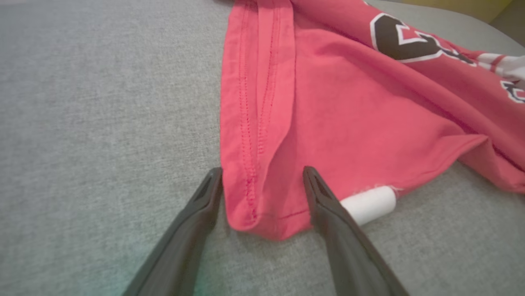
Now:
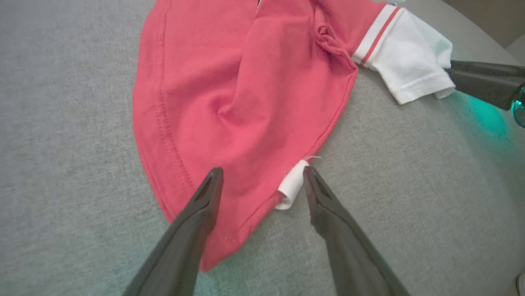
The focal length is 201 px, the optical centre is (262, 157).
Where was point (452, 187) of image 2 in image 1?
out of view
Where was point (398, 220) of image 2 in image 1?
out of view
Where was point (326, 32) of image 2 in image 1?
moved
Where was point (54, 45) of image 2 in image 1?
out of view
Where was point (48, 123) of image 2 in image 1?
out of view
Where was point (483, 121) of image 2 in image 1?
out of view
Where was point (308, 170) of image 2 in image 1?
on the gripper
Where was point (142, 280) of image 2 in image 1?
on the gripper
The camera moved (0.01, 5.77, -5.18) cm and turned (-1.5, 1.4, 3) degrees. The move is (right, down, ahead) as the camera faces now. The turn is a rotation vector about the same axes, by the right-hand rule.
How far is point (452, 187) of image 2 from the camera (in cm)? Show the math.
In image 1: out of view, so can't triangulate
Estimated depth ≈ 15.8 cm
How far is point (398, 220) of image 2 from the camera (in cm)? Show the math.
In image 1: out of view, so can't triangulate
Estimated depth ≈ 13.5 cm
